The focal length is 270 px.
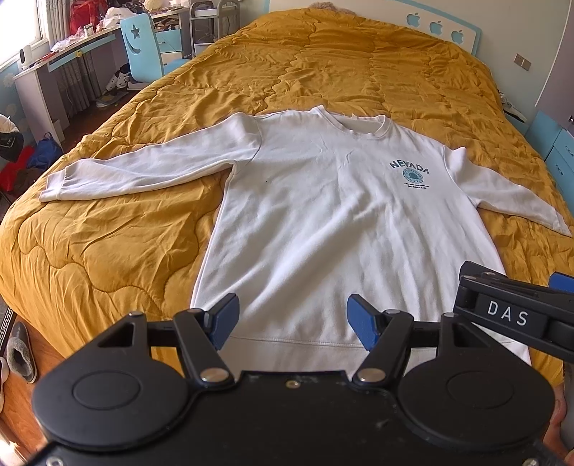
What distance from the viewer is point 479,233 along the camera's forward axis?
1.342ft

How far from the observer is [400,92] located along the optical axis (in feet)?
2.869

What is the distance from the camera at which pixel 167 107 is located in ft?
1.995

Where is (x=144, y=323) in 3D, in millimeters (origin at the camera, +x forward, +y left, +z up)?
(80, 53, -33)

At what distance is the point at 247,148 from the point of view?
0.510 meters

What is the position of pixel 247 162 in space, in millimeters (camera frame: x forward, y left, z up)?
(463, 85, 124)

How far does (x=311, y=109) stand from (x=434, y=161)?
324 millimetres

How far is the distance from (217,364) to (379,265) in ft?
1.050

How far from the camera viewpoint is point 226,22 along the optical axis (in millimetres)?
1335

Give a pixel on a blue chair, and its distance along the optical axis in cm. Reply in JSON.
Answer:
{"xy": [139, 50], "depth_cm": 90.4}

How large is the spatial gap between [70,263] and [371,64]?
138.4 cm

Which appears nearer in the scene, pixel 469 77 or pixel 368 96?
pixel 368 96

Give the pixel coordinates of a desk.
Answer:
[71, 61]

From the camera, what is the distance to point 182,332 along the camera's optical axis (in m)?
0.078

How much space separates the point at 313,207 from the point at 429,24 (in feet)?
6.083

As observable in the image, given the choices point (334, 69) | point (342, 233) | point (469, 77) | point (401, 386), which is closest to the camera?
point (401, 386)

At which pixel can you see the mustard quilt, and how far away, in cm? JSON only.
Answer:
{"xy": [107, 251], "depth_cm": 29.4}

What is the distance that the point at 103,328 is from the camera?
24.1cm

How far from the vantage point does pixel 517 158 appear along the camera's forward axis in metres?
0.675

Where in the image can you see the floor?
(46, 357)

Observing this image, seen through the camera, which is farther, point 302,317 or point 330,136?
point 330,136

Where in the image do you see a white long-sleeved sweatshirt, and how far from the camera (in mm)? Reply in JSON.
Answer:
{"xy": [323, 215], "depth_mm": 414}
